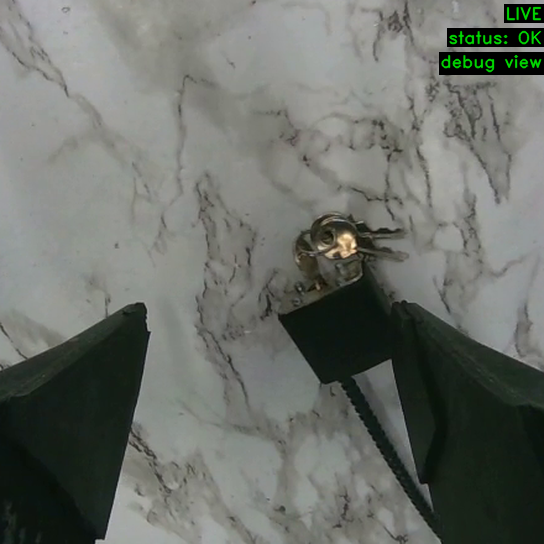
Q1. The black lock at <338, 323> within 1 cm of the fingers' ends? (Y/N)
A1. N

